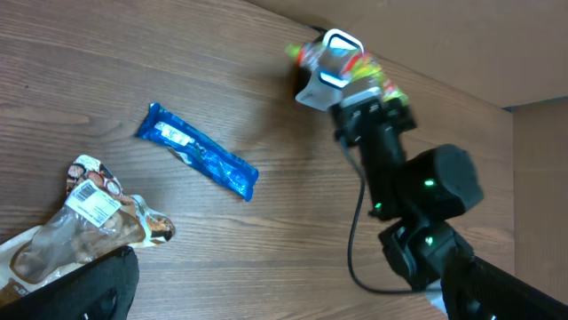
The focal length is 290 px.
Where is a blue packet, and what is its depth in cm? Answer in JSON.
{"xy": [164, 129], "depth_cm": 39.7}
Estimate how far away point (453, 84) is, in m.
0.77
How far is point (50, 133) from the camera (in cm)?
36.4
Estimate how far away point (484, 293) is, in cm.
6.7
